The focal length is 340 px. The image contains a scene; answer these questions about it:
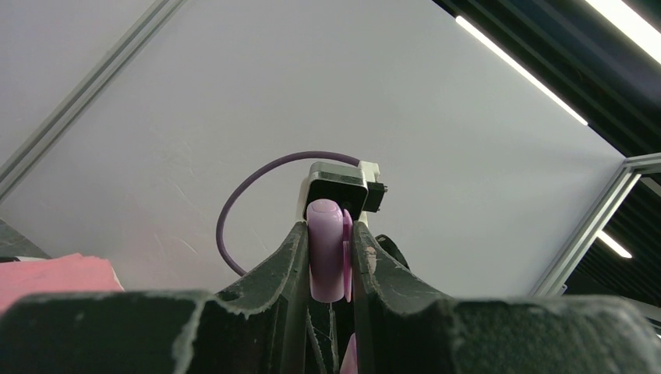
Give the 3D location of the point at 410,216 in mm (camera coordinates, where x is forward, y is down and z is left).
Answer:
(742, 64, -164)

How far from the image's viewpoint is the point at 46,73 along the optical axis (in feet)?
2.224

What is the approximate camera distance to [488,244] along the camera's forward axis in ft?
2.473

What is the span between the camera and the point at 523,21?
2.286 m

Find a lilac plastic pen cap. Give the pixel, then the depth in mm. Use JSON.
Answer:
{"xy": [324, 253], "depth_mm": 139}

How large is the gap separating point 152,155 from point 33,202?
0.250 metres

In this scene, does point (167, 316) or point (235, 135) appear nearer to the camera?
point (167, 316)

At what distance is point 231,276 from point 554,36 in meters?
2.587

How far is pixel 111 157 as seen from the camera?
696mm

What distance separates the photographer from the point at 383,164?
0.744 metres

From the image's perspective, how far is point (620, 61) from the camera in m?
2.132

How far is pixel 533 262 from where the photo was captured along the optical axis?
76.2cm

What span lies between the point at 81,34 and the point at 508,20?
8.193ft

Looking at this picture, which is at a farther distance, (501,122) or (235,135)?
(501,122)

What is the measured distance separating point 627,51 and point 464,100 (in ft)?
6.831

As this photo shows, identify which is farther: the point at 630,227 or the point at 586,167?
the point at 630,227

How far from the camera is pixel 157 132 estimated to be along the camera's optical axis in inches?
27.77

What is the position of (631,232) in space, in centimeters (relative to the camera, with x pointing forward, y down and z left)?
(319.6, 42.7, -283.4)
